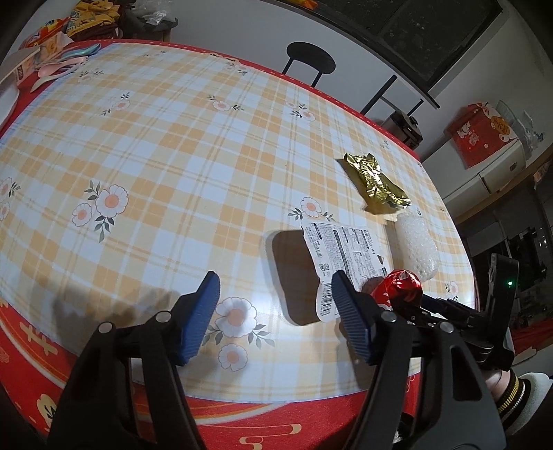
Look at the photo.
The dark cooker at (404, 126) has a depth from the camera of 105.6 cm.
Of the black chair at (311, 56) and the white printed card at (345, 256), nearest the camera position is the white printed card.
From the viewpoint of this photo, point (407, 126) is 104.7 cm away.
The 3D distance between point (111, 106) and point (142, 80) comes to 9.2 cm.
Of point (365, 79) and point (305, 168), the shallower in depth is point (305, 168).
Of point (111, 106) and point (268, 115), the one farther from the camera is point (268, 115).
